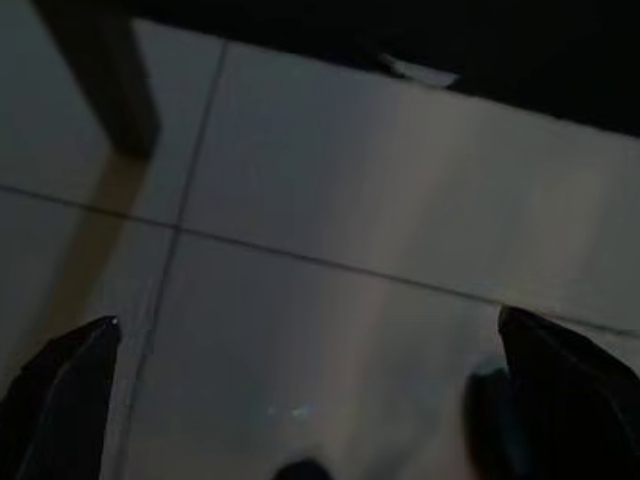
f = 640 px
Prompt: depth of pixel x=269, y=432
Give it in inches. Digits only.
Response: 24.5

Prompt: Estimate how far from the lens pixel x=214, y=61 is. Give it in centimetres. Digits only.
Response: 69.0

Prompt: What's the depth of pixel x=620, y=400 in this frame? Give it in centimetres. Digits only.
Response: 8.2

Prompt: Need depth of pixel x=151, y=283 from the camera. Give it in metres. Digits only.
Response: 0.629

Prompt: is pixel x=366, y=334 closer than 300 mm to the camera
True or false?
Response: False

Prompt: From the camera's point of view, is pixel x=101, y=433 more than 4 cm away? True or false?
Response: True

